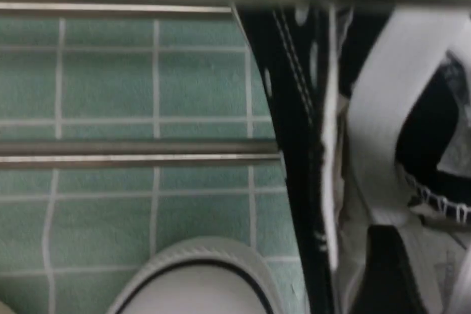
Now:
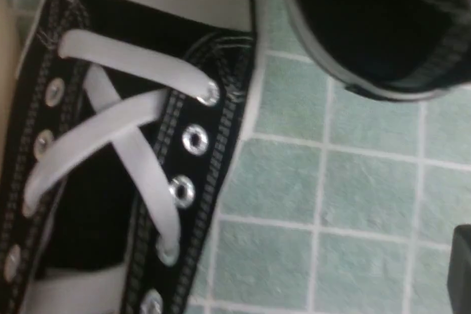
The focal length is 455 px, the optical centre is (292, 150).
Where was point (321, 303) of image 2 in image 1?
out of view
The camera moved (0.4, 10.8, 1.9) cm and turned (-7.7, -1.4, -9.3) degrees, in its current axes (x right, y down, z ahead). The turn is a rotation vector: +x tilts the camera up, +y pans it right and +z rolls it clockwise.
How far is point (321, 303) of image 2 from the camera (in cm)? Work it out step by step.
Match in image 1: out of view, so can't triangulate
Depth ≈ 22.7 cm
